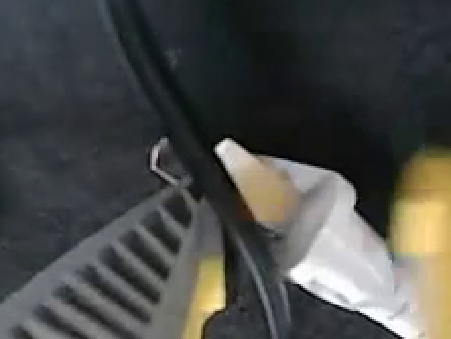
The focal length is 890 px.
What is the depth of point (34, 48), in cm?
11.1
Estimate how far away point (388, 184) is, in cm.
12.8
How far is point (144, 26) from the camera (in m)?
0.102
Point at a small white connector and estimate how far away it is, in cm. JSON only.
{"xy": [327, 249], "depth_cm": 12.3}
